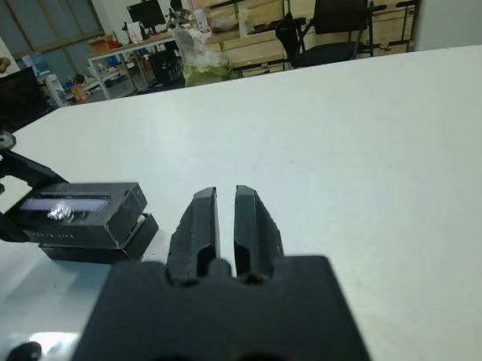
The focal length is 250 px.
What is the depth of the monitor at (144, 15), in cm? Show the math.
True span ~ 42.2 cm
Edge pixels: (132, 19), (161, 10)
Span in the image = sqrt((161 - 132)**2 + (19 - 10)**2) = 30 px
Distance from the camera = focal length * true span / span in the image = 250 * 42.2 / 30 = 351.7 cm
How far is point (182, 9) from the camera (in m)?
3.213
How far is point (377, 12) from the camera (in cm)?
208.1
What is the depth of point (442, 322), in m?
0.139
